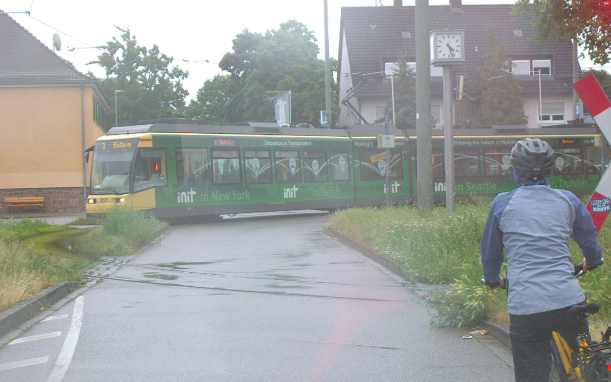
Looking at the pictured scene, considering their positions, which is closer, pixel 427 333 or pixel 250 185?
pixel 427 333

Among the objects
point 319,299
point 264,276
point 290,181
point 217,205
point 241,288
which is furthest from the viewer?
point 290,181

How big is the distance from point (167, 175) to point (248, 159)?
149 inches

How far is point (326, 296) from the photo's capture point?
15.6 meters

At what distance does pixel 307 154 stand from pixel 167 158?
668 cm

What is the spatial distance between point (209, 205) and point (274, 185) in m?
3.63

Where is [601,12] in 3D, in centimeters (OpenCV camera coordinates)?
(854, -513, 3714)

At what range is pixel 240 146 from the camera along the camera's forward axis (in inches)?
1730

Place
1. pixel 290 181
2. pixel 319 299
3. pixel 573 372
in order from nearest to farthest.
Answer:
1. pixel 573 372
2. pixel 319 299
3. pixel 290 181

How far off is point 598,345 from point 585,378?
435 millimetres

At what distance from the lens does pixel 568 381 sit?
6.41m

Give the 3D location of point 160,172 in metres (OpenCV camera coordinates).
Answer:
(-4.72, -0.62, 41.88)

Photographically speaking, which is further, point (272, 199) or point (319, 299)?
point (272, 199)

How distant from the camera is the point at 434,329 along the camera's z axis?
12.1 m

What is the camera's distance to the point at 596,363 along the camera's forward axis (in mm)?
5778

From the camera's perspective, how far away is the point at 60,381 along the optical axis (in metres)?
8.95

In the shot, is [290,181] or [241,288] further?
[290,181]

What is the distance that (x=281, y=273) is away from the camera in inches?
766

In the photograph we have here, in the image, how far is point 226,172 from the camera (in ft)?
142

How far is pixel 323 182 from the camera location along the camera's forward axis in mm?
47907

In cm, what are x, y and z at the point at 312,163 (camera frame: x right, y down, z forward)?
(26, -101, 4743)

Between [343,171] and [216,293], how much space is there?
3296 cm

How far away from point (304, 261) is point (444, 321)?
9.99 meters
